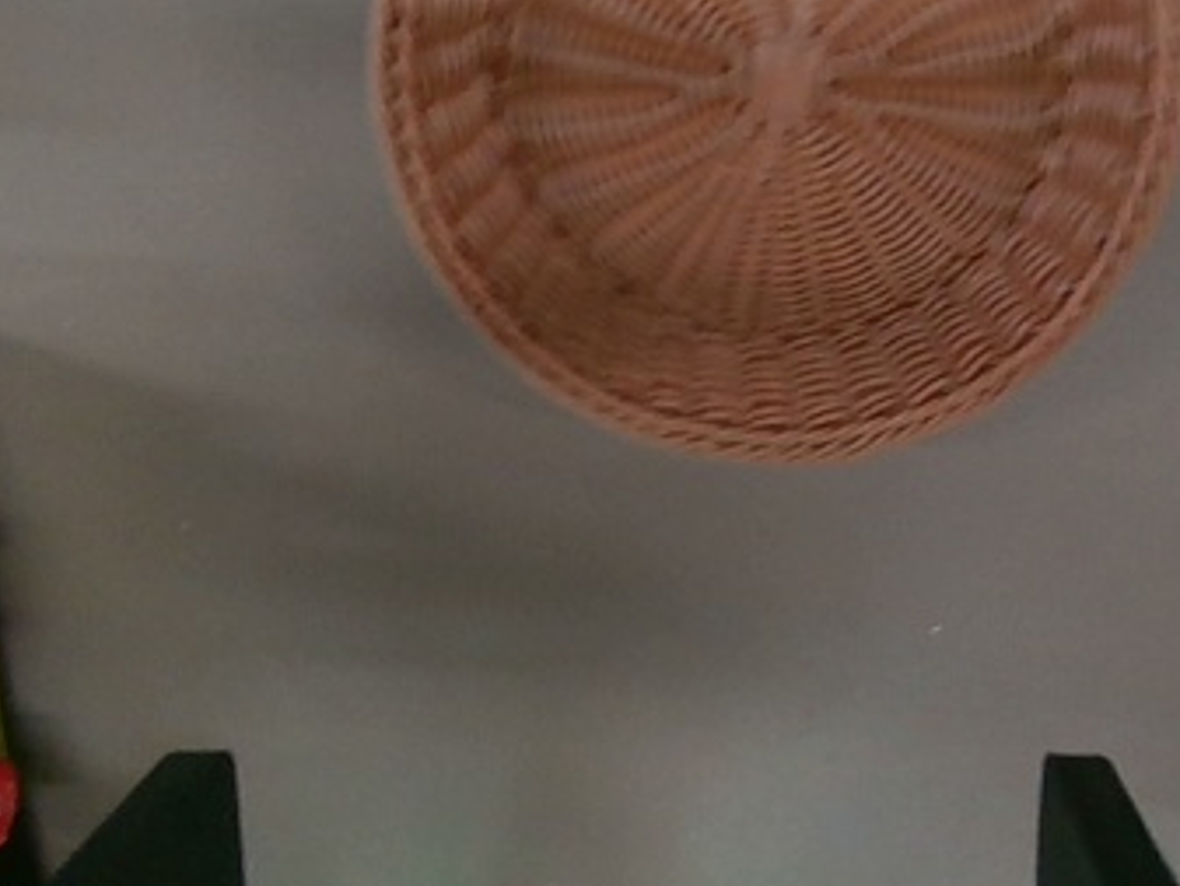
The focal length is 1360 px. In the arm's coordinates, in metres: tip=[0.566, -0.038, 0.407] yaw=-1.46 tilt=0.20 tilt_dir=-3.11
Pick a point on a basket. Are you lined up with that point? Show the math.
Basket: at (786, 8)
Where the gripper would land: (728, 118)
Error right in the image ≈ 0.022 m
Error up in the image ≈ 0.042 m
Image right, in the arm's axes = (cos(yaw), sin(yaw)) = (cos(-1.46), sin(-1.46)) = (0.111, -0.994)
Image up, in the arm's axes = (-sin(yaw), cos(yaw)) = (0.994, 0.111)
Move = error right × image right + error up × image up = 0.022 × (0.111, -0.994) + 0.042 × (0.994, 0.111) = (0.044, -0.017) m
Target = tip + move = (0.566, -0.038) + (0.044, -0.017) = (0.610, -0.055) m
Length of the move = √(0.044² + (-0.017)²) = 0.047 m
Lined up (within 0.02 m)? 0.047 ≥ 0.02, so no
